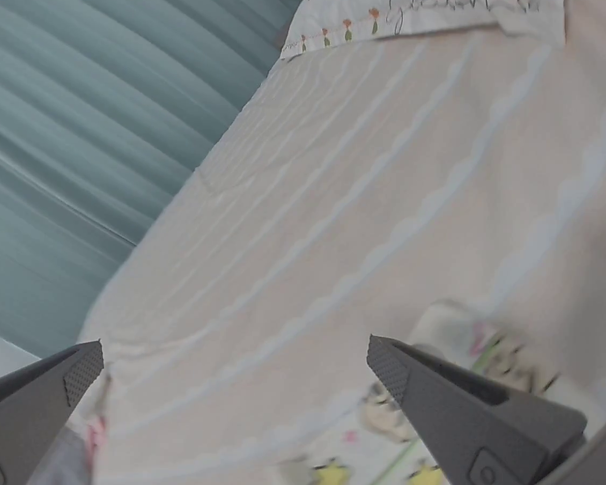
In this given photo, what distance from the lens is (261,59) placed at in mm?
1126

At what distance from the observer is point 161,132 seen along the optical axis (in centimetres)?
111.3

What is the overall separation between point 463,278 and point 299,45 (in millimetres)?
691

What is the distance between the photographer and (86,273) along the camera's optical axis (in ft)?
4.425

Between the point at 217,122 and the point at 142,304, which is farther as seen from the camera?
the point at 217,122

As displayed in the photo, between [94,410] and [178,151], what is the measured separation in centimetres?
112.9

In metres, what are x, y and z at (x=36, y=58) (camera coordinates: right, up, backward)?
(-1.170, 0.832, -0.701)

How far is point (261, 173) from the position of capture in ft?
1.491

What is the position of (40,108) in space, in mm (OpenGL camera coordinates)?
(-1211, 624, -826)

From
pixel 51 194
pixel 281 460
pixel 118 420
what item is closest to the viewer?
pixel 281 460

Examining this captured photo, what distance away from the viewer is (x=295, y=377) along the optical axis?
199 mm

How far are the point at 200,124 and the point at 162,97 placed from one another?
0.217 metres

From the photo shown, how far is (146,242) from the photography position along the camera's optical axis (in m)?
0.975

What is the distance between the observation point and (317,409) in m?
0.172

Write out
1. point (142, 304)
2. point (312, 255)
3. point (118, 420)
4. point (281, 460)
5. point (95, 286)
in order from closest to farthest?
point (281, 460), point (312, 255), point (118, 420), point (142, 304), point (95, 286)

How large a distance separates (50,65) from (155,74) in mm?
532

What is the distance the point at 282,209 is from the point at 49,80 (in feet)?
4.524

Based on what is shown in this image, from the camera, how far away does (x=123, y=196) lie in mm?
1201

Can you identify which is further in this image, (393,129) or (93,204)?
(93,204)

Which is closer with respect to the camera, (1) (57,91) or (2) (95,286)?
(1) (57,91)

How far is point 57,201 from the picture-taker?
1.083 metres

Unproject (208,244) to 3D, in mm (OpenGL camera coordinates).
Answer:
(-162, -6, -464)

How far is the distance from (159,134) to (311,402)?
4.263 feet
